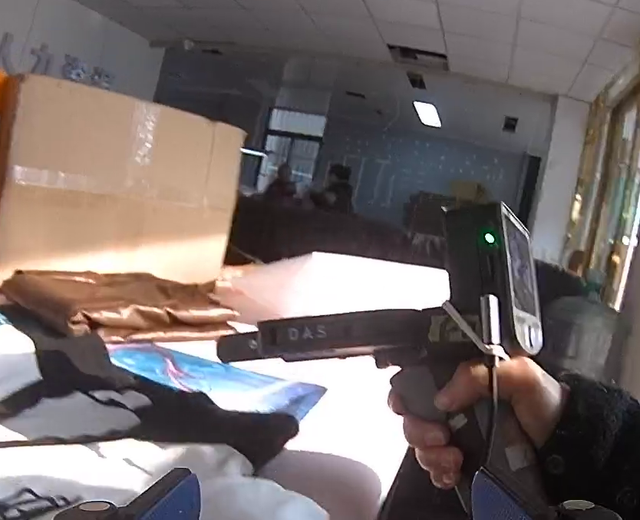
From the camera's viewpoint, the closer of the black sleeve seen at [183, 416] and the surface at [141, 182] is the black sleeve seen at [183, 416].
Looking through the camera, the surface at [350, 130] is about 226.7 inches away.
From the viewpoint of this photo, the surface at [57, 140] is 27.6 inches away.
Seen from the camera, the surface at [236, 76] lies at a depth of 236.5 inches.
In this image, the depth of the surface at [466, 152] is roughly 217.4 inches.
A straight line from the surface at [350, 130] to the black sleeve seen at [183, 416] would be 219.8 inches long.
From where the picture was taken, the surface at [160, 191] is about 34.0 inches away.
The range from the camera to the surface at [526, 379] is 11.5 inches.
